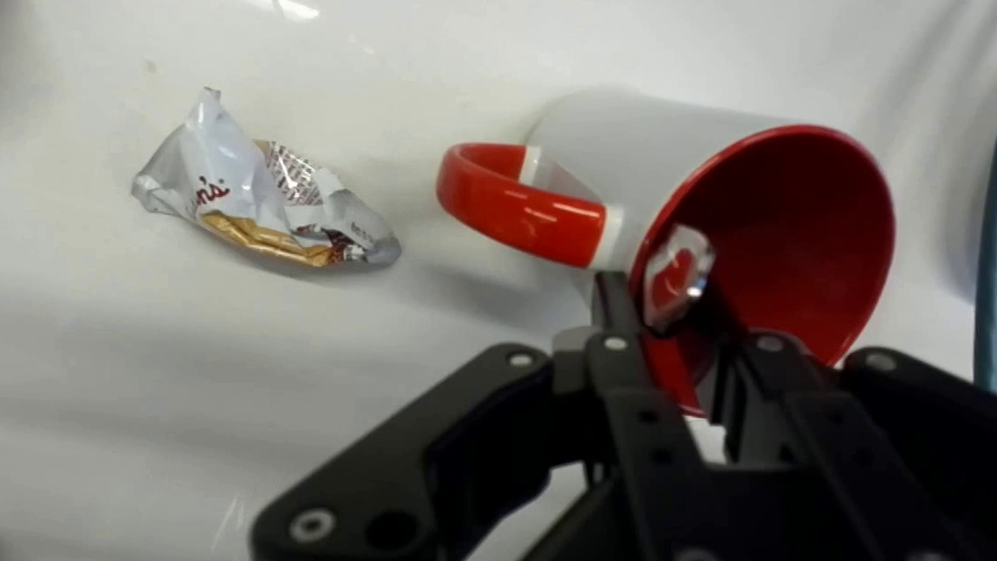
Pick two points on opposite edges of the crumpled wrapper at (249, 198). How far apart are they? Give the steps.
Real size ≈ 7.0 cm
Edges: (166, 138), (339, 264)
Apparent size = sqrt((339 - 166)^2 + (264 - 138)^2) = 214 px
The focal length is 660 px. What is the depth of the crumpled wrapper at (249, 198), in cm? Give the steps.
Depth = focal length * real size / apparent size = 660 * 7.0 / 214 = 21.6 cm
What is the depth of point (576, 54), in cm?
26.2
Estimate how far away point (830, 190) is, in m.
0.188
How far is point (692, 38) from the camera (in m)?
0.269
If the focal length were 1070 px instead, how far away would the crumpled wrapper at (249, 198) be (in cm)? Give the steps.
Depth = focal length * real size / apparent size = 1070 * 7.0 / 214 = 35.0 cm
